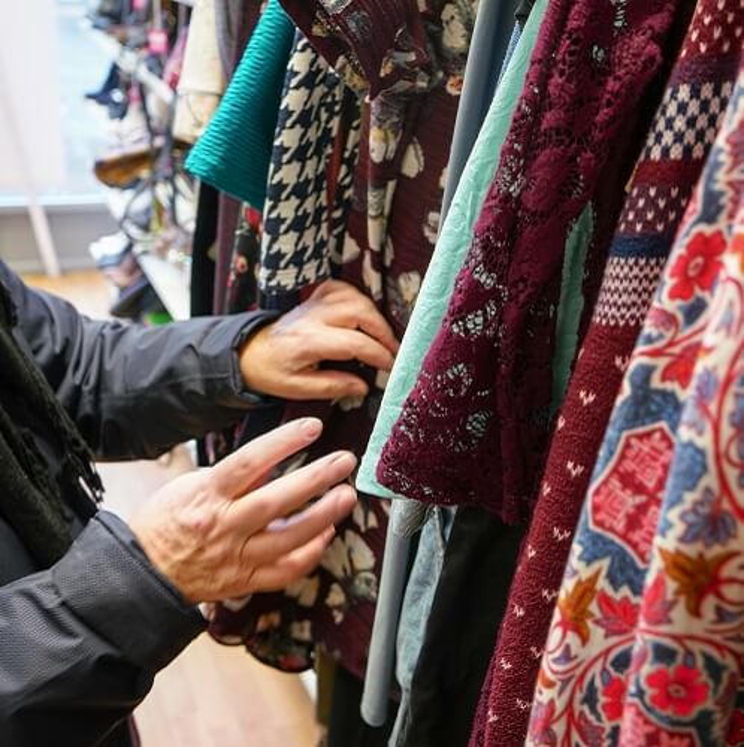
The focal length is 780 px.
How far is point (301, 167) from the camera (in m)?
0.76
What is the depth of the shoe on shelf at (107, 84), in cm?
221.3
